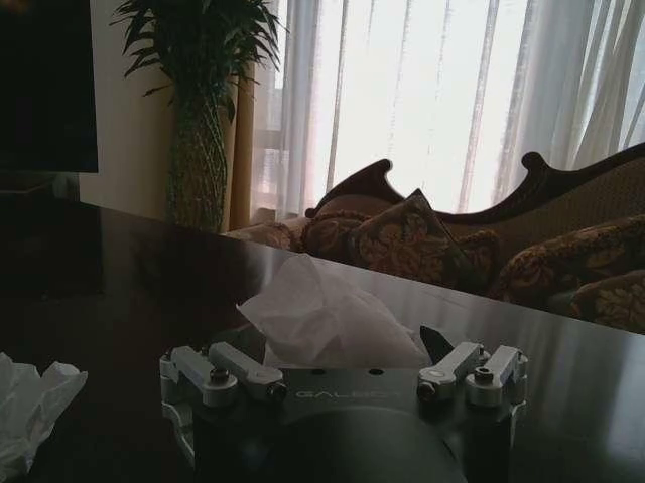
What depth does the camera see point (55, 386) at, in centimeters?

15.4

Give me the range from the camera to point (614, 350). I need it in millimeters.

266

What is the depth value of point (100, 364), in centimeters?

20.2

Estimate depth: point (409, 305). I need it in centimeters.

31.9

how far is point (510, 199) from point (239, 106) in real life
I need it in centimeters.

177.8

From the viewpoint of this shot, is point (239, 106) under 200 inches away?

yes

